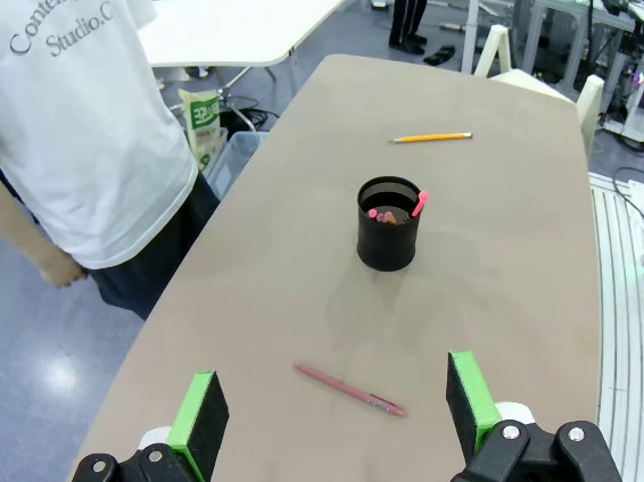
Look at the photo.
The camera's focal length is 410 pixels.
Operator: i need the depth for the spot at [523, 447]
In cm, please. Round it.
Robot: Somewhere near 8 cm.
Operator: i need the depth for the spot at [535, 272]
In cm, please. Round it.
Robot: Somewhere near 53 cm.
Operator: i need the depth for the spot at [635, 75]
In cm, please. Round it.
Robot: Somewhere near 194 cm.
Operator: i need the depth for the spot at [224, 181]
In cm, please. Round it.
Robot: Somewhere near 199 cm.
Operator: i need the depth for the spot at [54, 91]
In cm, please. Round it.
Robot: Somewhere near 47 cm.
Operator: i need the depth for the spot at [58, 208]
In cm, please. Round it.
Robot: Somewhere near 58 cm.
